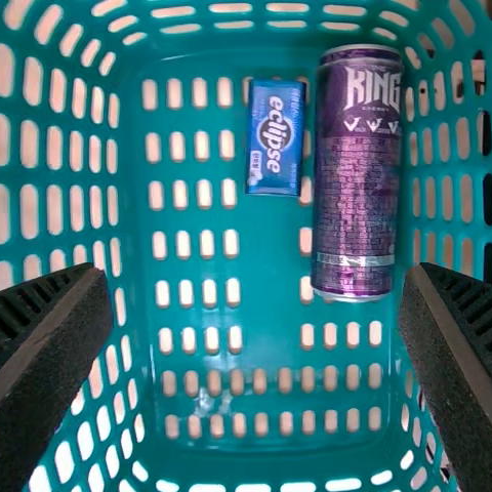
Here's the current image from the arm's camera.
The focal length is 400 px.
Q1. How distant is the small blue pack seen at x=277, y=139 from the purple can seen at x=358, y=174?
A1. Around 64 millimetres.

